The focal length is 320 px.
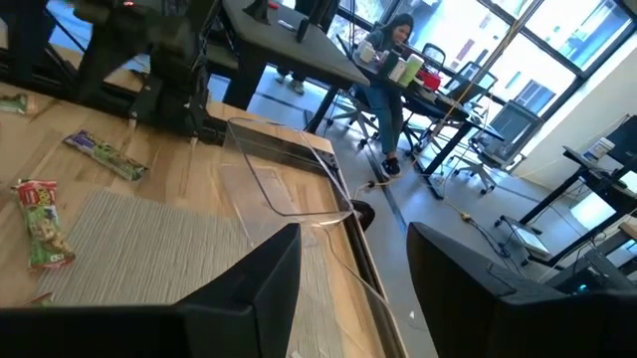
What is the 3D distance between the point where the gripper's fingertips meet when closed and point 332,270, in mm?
451

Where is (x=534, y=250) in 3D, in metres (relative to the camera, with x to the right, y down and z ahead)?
(1.930, 0.637, 2.937)

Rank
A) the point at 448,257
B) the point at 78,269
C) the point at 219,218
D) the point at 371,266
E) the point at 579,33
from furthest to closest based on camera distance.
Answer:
1. the point at 579,33
2. the point at 371,266
3. the point at 219,218
4. the point at 78,269
5. the point at 448,257

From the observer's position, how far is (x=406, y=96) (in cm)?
308.3

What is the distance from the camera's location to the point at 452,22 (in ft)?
11.272

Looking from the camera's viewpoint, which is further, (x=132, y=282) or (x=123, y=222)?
(x=123, y=222)

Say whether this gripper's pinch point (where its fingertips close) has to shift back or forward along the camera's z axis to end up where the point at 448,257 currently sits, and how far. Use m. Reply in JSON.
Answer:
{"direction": "back", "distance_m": 0.032}

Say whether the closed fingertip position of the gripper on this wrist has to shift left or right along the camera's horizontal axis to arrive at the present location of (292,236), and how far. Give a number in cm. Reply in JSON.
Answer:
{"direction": "left", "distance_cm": 2.0}

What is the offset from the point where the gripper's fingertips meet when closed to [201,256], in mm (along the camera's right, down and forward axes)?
(-179, 85, 335)

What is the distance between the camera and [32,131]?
460mm

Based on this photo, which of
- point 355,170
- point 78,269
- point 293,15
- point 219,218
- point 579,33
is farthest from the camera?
point 579,33

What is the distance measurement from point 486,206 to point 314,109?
2161 millimetres

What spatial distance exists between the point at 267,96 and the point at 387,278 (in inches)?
74.31

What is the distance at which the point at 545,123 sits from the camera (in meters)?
4.283

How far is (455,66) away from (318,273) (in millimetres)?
3823

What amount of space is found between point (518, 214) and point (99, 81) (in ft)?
14.355

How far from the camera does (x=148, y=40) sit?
0.979ft

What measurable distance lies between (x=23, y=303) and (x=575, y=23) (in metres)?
5.047

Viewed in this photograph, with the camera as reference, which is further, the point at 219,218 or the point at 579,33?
the point at 579,33

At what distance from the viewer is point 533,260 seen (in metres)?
2.852

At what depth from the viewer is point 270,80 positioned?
3.244m

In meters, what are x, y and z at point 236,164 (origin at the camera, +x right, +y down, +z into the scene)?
(-0.171, -0.031, 0.630)

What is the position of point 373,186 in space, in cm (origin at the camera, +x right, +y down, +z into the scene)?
(41.3, 4.9, 269.5)

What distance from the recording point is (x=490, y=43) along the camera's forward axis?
3628mm

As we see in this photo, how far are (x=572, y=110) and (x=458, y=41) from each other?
6.208 feet

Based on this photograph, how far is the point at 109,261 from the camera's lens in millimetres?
378

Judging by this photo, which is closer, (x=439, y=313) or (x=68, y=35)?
(x=439, y=313)
